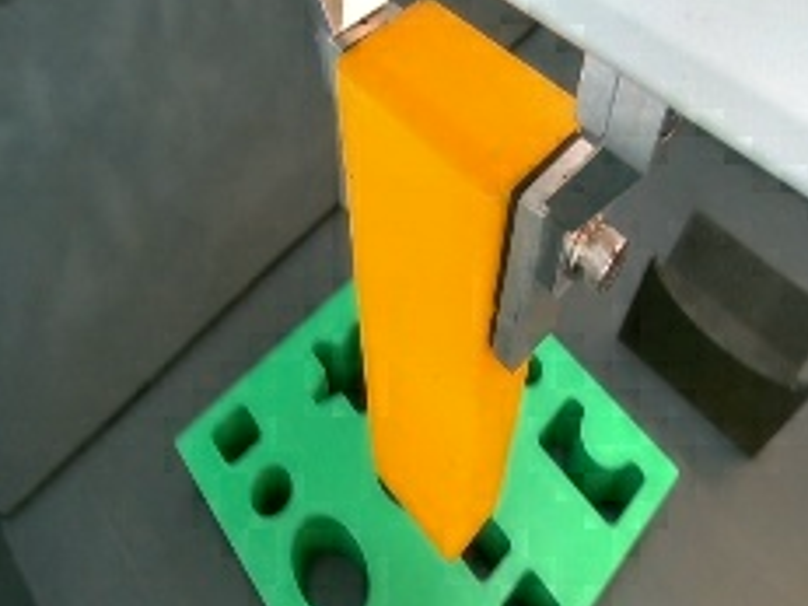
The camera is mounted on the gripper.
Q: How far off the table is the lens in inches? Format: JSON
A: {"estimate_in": 14.3}
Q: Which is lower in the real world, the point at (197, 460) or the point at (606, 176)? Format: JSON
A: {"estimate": "point at (197, 460)"}
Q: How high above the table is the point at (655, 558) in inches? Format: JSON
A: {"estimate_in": 0.0}
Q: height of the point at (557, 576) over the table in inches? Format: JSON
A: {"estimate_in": 1.9}
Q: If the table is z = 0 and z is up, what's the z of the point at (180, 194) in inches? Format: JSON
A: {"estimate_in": 2.5}
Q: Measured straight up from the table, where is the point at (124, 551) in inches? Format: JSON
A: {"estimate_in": 0.0}
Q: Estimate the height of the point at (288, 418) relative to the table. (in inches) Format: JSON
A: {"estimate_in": 2.0}
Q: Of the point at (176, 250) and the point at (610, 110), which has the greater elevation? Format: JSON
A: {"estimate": "point at (610, 110)"}
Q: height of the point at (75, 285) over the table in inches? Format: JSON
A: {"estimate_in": 2.4}
